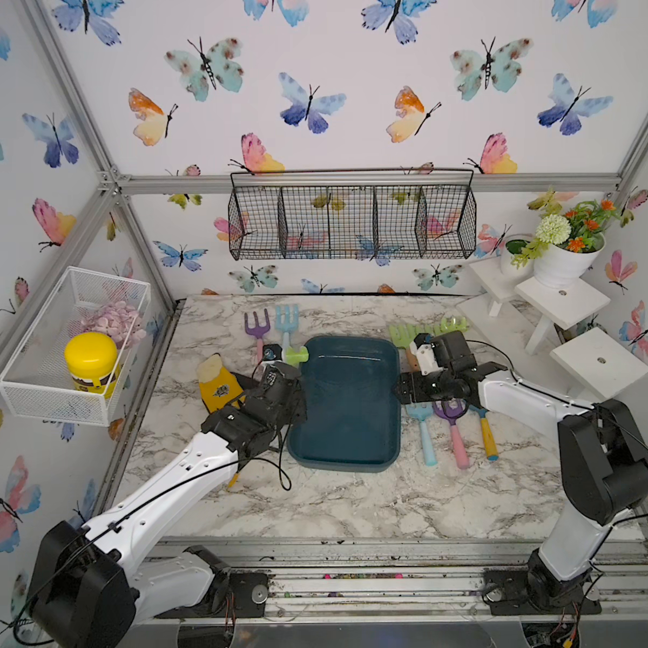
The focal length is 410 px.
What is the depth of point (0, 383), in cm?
58.5
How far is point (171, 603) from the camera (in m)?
0.56
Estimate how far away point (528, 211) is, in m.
1.04
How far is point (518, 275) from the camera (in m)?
1.03
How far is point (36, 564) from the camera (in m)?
0.41
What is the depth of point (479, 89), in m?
0.83
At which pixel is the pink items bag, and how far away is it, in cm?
(120, 320), 70.4 cm
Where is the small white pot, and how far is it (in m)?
(514, 241), 1.063 m
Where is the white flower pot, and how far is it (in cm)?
(562, 267), 89.0 cm
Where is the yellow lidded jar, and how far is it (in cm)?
(91, 356), 64.3 cm
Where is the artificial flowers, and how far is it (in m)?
(580, 229), 0.841 m
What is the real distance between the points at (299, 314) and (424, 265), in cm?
39.9
